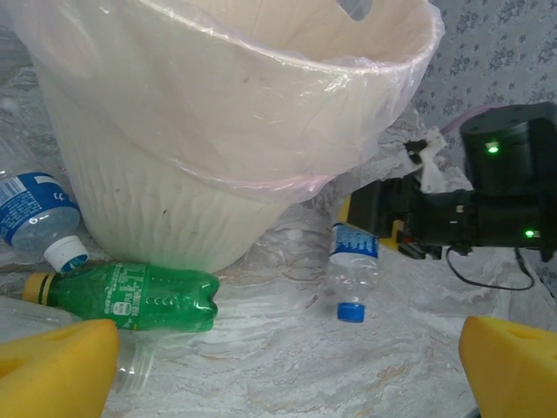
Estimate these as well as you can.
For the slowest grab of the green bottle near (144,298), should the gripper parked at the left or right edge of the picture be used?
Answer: right
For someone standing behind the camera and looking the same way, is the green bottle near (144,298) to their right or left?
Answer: left
